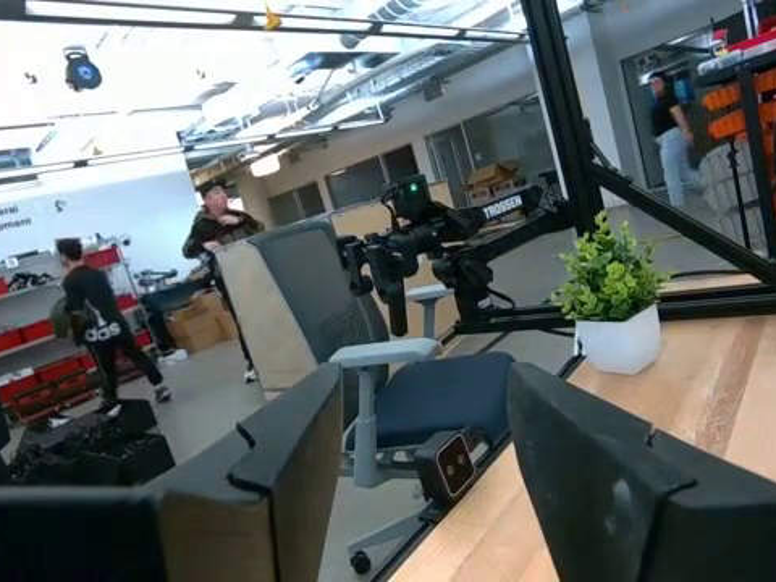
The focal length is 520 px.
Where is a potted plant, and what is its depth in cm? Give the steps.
Location: (608, 293)
Endpoints: (580, 238), (655, 359)
Size in pixels = √((655 − 580)² + (359 − 238)²) = 142 px
Actual size ≈ 16.5 cm
Distance = focal length × actual size / size in pixels = 520 × 16.5 / 142 = 60.4 cm
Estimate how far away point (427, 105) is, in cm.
505.4
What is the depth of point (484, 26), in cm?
479.6
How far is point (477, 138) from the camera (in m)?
5.01
